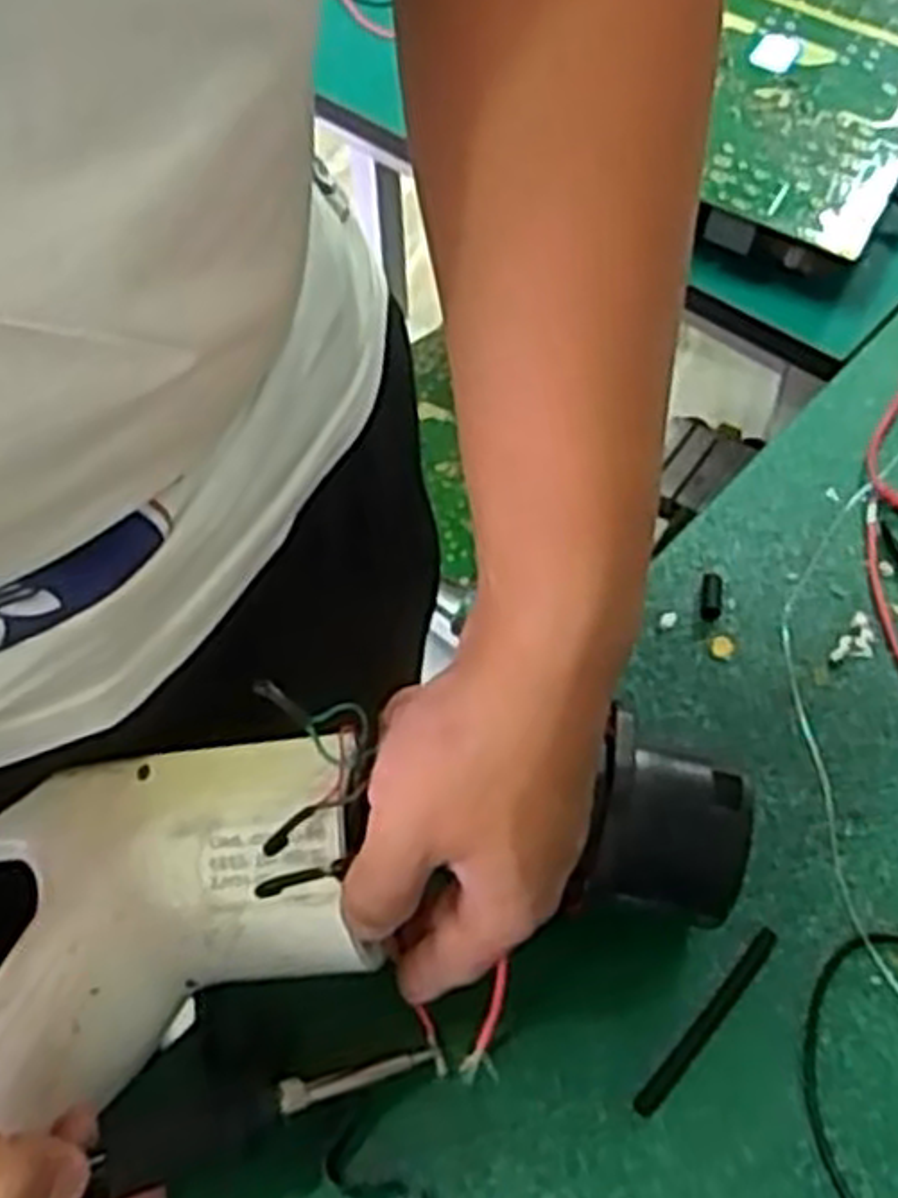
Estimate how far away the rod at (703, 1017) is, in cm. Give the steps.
Edges: (774, 931), (637, 1116)
Actual span ≈ 8.2 cm
Span in pixels = √((774 − 637)² + (1116 − 931)²) = 230 px
Focal length ≈ 1230 px
Distance = focal length × actual span / span in pixels = 1230 × 8.2 / 230 = 43.9 cm
